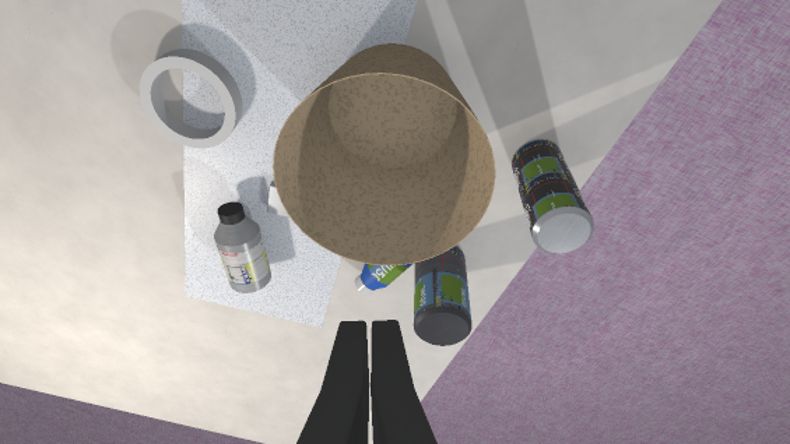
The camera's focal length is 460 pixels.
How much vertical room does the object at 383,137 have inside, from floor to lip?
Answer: approx. 142 millimeters
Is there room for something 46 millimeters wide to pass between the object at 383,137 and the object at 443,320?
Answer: yep
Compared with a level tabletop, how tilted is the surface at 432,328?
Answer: approx. 0°
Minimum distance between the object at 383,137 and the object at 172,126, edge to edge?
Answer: approx. 88 millimeters
